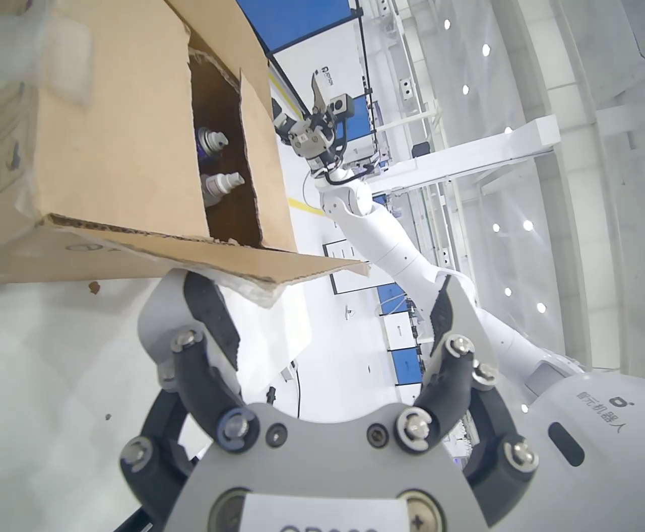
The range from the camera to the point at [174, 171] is 17.3 centimetres.
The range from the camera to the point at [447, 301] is 10.0 centimetres.
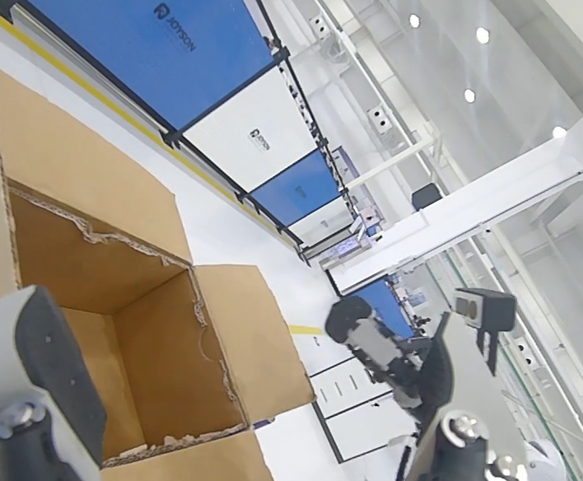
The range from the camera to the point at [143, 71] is 261.2 centimetres.
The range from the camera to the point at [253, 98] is 320.2 centimetres.
